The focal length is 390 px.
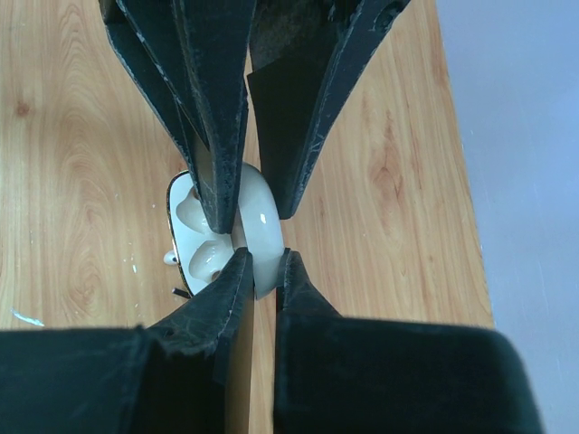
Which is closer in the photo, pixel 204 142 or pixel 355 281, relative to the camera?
pixel 204 142

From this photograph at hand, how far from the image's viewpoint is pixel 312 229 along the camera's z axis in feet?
1.617

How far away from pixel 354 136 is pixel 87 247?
1.181ft

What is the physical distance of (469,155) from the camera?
0.602 m

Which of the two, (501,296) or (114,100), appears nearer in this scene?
(114,100)

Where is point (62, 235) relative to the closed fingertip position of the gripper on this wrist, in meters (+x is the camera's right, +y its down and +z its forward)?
(-0.219, 0.002, 0.234)

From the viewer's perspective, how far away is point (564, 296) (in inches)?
19.28

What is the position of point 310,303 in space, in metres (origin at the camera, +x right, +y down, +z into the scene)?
(0.005, 0.020, 0.092)

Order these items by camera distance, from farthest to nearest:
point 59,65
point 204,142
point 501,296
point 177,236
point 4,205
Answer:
point 501,296 > point 59,65 > point 4,205 > point 177,236 > point 204,142

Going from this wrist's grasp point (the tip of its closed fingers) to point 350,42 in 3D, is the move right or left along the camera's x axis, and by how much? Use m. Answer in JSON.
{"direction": "right", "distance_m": 0.027}

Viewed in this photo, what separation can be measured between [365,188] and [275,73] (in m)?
0.420

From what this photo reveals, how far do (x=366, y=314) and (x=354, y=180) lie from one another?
0.177m

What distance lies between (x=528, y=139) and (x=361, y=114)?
0.221 m

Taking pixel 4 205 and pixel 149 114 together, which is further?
pixel 149 114

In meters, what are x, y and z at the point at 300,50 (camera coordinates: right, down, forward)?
(0.003, -0.048, 0.112)

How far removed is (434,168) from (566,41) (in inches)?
8.42

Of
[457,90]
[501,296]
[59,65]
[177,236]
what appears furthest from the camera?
[457,90]

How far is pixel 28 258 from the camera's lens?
36.9cm

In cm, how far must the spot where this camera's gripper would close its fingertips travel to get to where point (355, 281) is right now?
37.4

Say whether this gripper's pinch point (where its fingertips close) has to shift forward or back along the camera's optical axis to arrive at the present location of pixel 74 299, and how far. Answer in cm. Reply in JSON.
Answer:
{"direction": "forward", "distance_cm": 23.0}

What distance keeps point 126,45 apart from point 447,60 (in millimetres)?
621

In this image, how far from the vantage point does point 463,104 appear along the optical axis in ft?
1.982

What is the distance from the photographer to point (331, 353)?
1.28 inches

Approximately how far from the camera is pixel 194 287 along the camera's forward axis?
0.485 ft

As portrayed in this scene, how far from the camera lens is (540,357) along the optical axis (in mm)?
524

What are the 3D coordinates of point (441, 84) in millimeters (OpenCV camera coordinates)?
(241, -209, 616)

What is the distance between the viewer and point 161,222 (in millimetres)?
423
